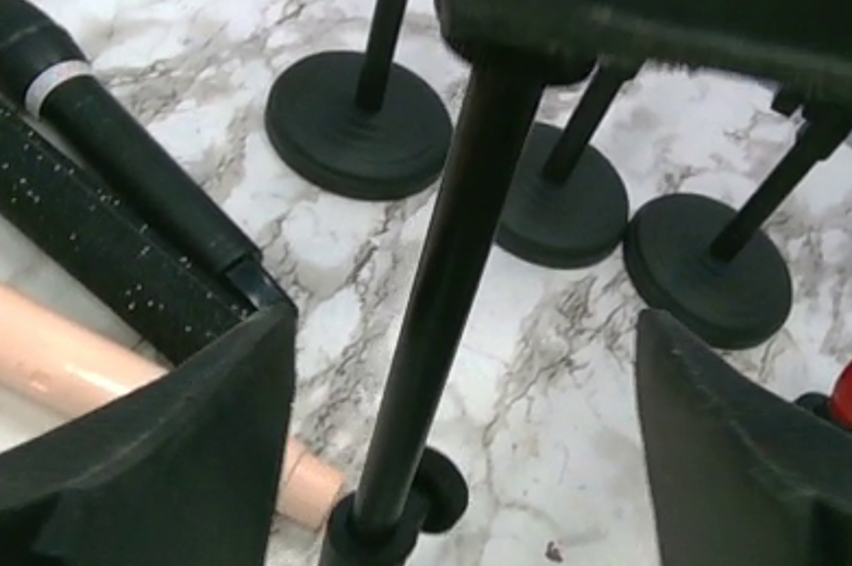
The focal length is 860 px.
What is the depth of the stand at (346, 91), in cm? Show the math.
Actual span ≈ 9.6 cm
Edge pixels: (266, 109), (415, 76)
Span in pixels = √((415 - 266)² + (109 - 76)²) = 153 px
Distance = focal length × actual span / span in pixels = 860 × 9.6 / 153 = 54.0 cm
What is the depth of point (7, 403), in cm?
35.0
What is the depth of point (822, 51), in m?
0.10
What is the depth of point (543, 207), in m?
0.51
